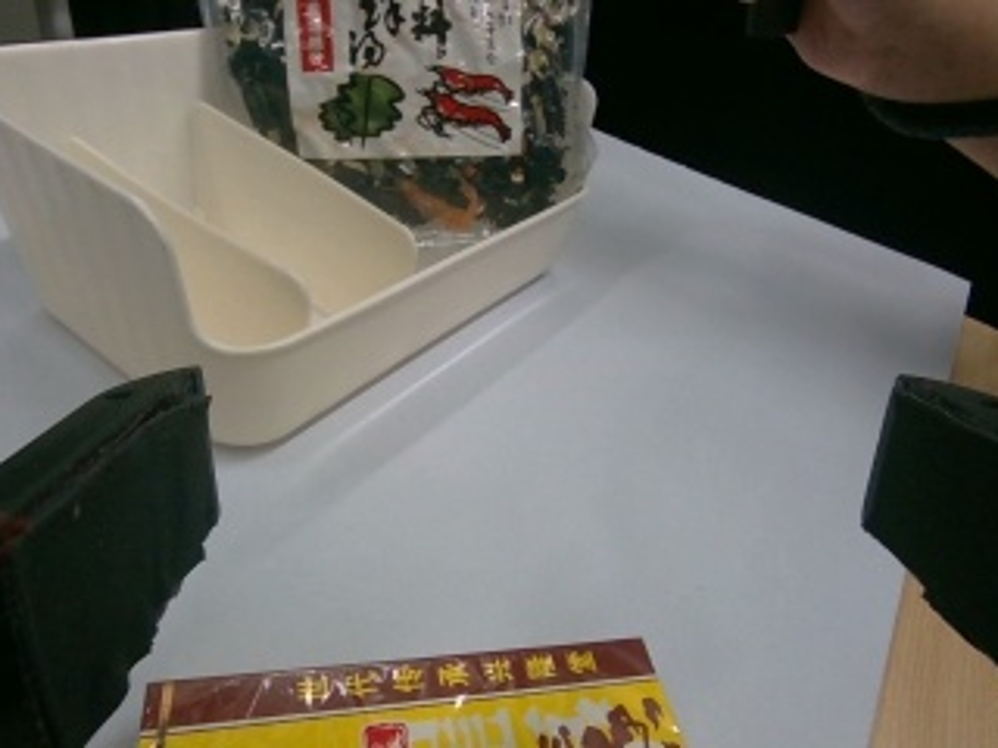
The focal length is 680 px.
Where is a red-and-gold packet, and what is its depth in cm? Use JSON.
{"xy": [566, 693], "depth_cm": 16.2}
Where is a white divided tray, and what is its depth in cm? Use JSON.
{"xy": [213, 260], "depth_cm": 22.0}
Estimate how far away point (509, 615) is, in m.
0.201
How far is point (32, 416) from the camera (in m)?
0.225
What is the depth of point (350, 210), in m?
0.253
